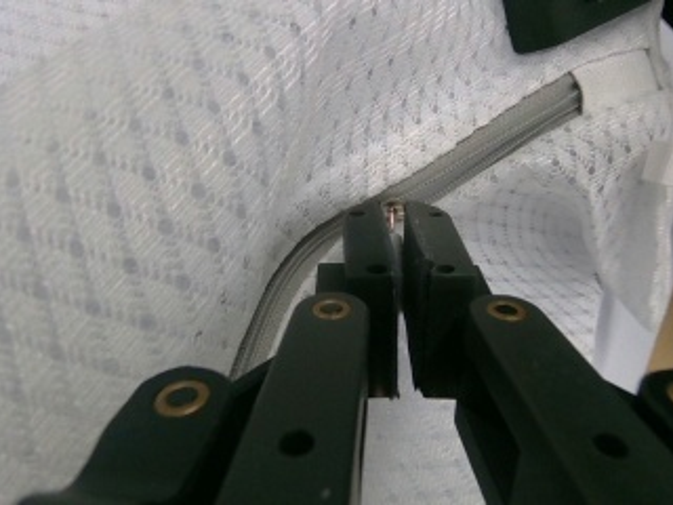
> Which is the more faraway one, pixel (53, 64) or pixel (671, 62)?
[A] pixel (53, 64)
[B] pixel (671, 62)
[B] pixel (671, 62)
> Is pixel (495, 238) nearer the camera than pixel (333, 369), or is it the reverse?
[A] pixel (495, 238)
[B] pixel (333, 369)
[B] pixel (333, 369)
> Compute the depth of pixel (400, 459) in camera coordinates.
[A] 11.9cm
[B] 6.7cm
[A] 11.9cm
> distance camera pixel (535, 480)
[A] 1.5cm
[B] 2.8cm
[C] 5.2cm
[C] 5.2cm
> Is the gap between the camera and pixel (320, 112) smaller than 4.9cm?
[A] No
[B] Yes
[A] No
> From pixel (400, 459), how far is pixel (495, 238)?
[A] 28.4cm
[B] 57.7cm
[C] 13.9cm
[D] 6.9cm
[D] 6.9cm
